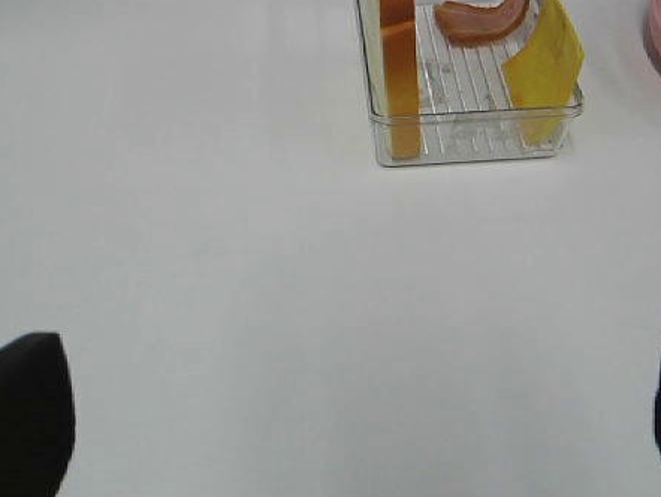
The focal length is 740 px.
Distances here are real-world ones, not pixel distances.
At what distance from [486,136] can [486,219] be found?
53 mm

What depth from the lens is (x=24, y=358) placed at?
4.28 inches

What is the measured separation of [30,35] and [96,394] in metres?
0.31

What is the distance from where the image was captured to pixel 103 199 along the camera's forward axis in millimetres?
470

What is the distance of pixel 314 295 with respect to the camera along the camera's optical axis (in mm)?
426

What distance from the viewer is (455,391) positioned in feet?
1.28

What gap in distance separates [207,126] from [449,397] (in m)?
0.25

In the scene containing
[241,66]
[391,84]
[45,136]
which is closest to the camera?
[391,84]

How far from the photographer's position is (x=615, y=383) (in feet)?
1.28

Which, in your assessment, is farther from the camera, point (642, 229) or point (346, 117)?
point (346, 117)

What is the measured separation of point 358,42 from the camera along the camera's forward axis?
0.56m

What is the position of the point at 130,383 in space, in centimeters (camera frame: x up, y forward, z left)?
(-6.9, 39.7, 10.3)

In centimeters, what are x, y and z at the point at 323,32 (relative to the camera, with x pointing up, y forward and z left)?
(16.8, 56.5, 0.5)

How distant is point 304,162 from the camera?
0.48m

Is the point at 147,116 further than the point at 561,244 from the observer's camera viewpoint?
Yes

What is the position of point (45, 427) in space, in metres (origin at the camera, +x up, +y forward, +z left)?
(-0.026, 0.115, 0.042)

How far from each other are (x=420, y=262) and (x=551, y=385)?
0.10 metres

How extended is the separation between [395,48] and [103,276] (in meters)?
0.21

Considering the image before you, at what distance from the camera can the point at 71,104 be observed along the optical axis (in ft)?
1.71

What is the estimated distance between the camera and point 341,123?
1.660ft

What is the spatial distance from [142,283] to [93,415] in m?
0.08

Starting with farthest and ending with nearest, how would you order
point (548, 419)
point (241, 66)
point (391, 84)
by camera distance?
point (241, 66), point (391, 84), point (548, 419)
